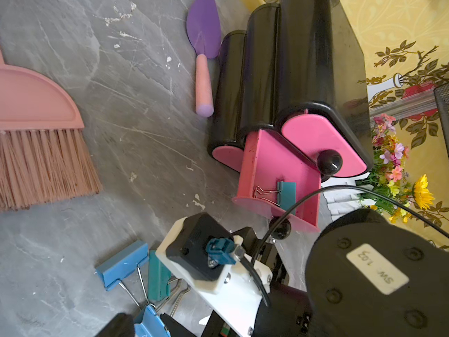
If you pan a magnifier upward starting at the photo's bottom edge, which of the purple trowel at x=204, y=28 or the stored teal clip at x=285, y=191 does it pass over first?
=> the stored teal clip
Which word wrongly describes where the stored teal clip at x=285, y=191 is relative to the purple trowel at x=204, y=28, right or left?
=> left
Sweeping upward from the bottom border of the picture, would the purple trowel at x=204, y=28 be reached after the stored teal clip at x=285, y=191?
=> yes
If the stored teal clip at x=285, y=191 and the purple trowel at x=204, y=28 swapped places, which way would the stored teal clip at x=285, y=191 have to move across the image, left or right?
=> left
